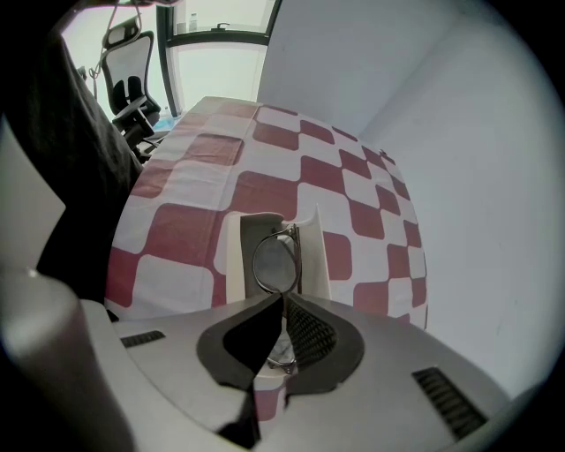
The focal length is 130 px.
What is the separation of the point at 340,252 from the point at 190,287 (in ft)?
0.624

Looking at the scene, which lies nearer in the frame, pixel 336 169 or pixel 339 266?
pixel 339 266

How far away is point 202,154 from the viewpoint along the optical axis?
0.168 metres

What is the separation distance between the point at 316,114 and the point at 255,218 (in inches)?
51.92

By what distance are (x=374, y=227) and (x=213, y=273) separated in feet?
0.850

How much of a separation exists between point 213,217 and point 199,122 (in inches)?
8.04

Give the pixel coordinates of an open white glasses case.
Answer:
(231,263)

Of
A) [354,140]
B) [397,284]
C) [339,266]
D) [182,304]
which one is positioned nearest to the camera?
[182,304]

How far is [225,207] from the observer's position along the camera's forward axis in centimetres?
15.4

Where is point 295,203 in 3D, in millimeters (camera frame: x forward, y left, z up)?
(182, -16, 32)

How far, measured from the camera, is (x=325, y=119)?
1.005 meters

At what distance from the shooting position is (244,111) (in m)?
0.227

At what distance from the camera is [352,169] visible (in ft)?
0.826

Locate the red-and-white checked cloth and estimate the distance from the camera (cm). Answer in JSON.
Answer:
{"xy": [264, 189], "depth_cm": 17.6}

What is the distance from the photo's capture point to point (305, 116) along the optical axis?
27.8 centimetres

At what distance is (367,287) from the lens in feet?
0.565

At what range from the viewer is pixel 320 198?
199 mm

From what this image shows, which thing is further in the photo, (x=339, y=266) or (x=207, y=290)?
(x=339, y=266)

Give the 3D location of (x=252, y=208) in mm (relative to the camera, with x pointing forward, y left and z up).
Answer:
(163, 40, 22)
